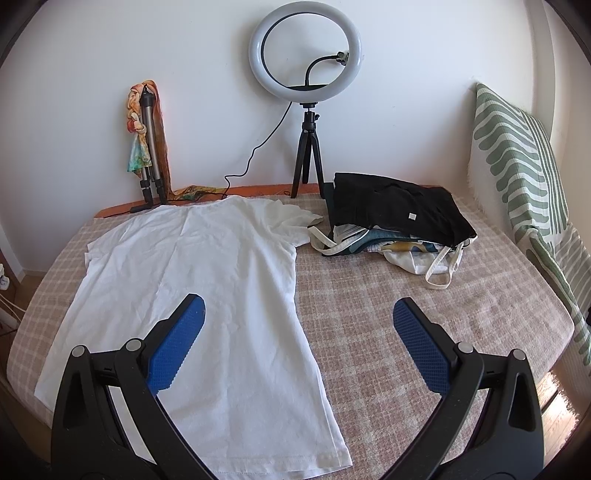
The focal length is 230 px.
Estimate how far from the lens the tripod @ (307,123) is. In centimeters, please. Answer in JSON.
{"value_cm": 47.8}
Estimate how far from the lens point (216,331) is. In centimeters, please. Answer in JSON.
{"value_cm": 24.6}
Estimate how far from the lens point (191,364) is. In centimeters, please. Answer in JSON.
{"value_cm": 20.7}
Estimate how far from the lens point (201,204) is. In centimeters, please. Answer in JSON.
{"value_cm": 52.3}
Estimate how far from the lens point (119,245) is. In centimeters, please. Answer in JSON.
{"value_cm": 37.3}
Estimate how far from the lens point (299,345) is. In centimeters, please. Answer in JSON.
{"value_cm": 23.5}
